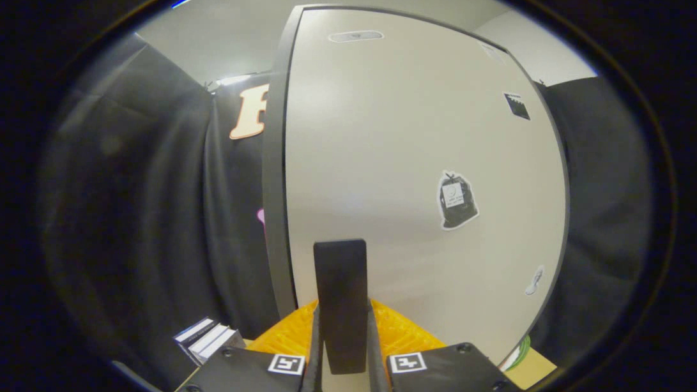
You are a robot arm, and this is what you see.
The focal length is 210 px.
camera range to the point at (338, 262): 11.6cm
Distance (the point at (335, 283), the point at (178, 233)): 80.2cm
spatial distance the point at (346, 147) to the point at (282, 126): 5.6cm
d(the point at (253, 193), the point at (338, 262)): 73.6cm
